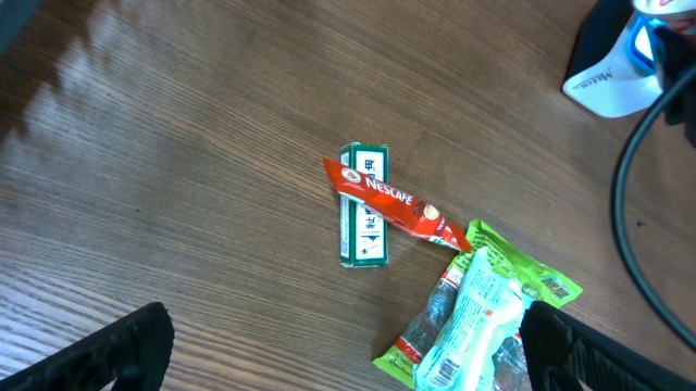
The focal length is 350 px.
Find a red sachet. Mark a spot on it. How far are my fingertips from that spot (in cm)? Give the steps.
Where the fingertips would meet: at (345, 321), depth ≈ 9.5 cm
Red sachet: at (405, 211), depth ≈ 28.3 cm
Forward = object depth - fingertip depth = 28.3 - 9.5 = 18.8 cm
Right of the fingertips ≈ 4.5 cm
Down from the fingertips ≈ -2.2 cm
Distance = sqrt(forward^2 + right^2 + down^2) = sqrt(18.8^2 + 4.5^2 + (-2.2)^2) = 19.5 cm
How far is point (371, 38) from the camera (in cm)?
31.3
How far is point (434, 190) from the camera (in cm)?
32.8
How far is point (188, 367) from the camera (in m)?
0.255
